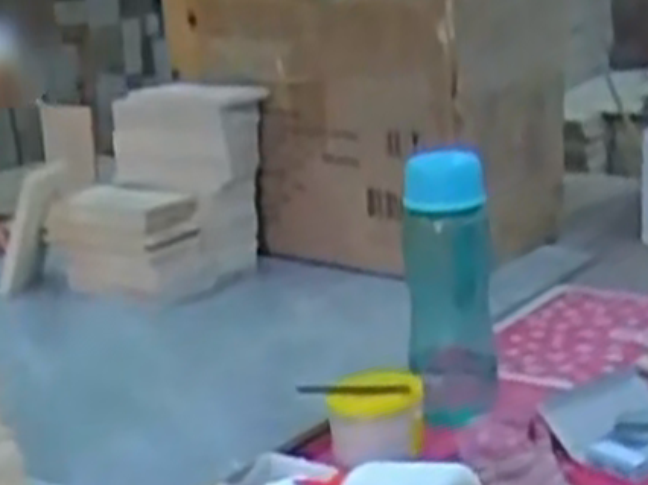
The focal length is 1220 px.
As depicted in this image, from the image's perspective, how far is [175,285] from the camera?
1.390 m

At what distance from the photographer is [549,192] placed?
4.912 feet

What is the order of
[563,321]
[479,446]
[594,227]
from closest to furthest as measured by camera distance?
[479,446] → [563,321] → [594,227]

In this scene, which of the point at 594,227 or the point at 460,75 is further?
the point at 594,227

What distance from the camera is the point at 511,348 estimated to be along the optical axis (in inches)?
48.23

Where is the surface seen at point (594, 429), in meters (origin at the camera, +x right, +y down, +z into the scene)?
(0.223, 0.154, 0.988)

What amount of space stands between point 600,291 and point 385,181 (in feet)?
0.914

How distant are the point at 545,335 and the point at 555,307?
0.316 feet

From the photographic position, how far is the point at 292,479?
0.931 metres

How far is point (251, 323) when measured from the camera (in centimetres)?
132.4

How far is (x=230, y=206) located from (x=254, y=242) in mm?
70

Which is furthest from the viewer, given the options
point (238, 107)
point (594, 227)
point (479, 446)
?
point (594, 227)

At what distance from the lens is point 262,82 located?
1.441 m

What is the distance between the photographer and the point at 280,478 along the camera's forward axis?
94.8cm

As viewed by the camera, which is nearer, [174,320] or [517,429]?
[517,429]

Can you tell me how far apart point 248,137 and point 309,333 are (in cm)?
29.2

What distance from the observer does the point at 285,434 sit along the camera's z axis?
39.70 inches

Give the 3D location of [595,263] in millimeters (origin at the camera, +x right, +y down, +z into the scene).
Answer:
(335, 26, 1488)

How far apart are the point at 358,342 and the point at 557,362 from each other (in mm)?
237

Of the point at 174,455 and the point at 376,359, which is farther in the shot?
the point at 376,359

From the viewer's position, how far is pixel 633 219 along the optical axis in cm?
165.2

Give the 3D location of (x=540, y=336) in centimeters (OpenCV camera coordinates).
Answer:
(22.9, 10.0, 127.5)

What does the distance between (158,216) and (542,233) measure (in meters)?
0.469
